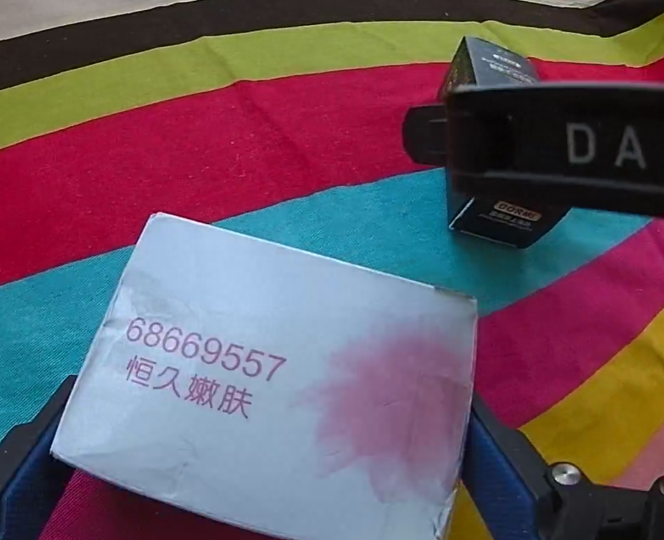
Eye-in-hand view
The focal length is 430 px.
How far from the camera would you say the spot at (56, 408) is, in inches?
Approximately 3.2 in.
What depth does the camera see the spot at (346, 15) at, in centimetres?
Approximately 22.1 cm.
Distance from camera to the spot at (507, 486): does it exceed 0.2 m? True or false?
False.
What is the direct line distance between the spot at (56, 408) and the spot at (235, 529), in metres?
Approximately 0.060 m.
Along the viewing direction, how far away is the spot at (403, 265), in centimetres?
Approximately 15.1 cm.
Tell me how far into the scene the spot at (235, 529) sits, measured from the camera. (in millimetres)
Approximately 104 mm.
